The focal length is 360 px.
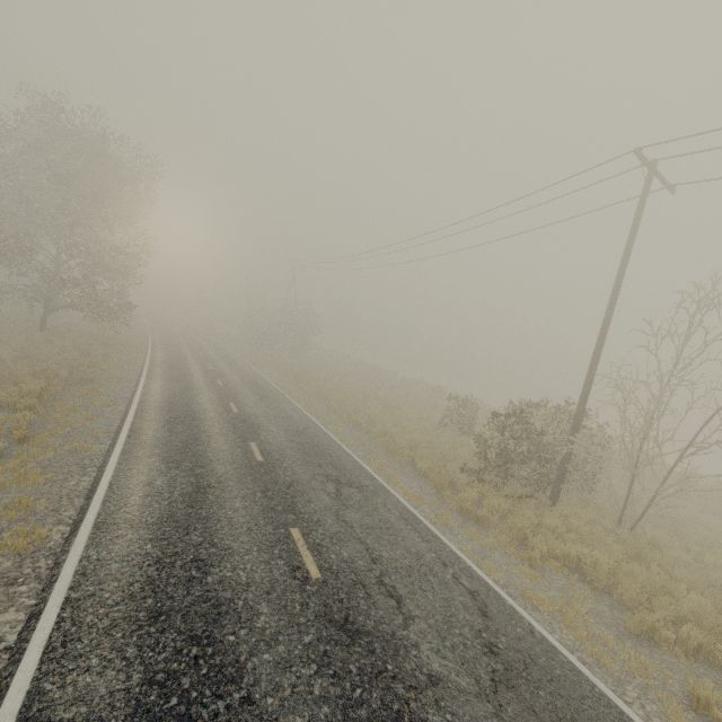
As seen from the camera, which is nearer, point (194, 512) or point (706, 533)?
point (194, 512)

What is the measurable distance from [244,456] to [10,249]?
2086 cm

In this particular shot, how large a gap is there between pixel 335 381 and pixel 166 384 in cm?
1563

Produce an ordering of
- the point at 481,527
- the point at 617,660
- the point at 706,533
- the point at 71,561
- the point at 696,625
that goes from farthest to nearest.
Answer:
the point at 706,533 > the point at 481,527 > the point at 696,625 > the point at 617,660 > the point at 71,561

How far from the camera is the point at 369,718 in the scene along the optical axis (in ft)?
13.5

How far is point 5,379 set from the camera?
1272cm

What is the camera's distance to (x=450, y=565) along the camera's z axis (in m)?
7.57

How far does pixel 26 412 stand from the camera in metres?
10.1

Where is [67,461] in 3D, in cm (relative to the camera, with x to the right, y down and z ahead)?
(-715, 246, 878)

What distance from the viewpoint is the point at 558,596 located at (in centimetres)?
767

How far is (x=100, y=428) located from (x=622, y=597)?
1452cm

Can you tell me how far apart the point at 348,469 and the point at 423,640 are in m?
6.36

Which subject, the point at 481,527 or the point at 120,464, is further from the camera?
the point at 481,527

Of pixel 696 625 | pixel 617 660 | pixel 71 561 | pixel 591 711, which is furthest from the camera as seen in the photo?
pixel 696 625

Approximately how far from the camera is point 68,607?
4.80m

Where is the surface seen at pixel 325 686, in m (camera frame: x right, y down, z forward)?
(-0.43, 3.94, 4.37)

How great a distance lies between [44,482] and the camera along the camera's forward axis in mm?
7762

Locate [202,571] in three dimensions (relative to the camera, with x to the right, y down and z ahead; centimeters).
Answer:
(-256, 340, 583)

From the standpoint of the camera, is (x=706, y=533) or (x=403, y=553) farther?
(x=706, y=533)

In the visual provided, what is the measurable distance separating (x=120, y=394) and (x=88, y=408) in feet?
8.04

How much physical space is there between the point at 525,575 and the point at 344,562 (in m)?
4.29

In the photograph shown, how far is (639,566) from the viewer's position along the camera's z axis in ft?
29.3
